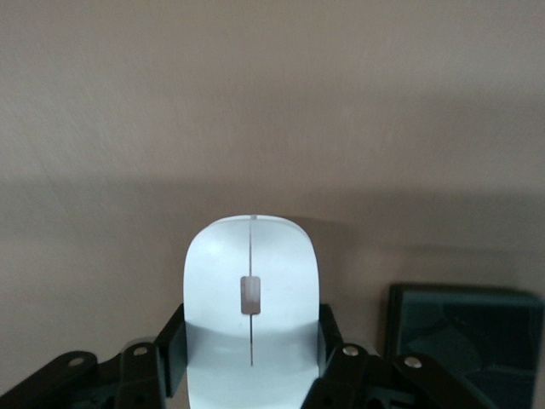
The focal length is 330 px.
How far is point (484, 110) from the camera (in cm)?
16.0
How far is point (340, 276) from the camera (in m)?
0.168
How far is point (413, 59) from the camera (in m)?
0.157
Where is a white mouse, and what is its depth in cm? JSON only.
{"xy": [252, 294], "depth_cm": 13.7}
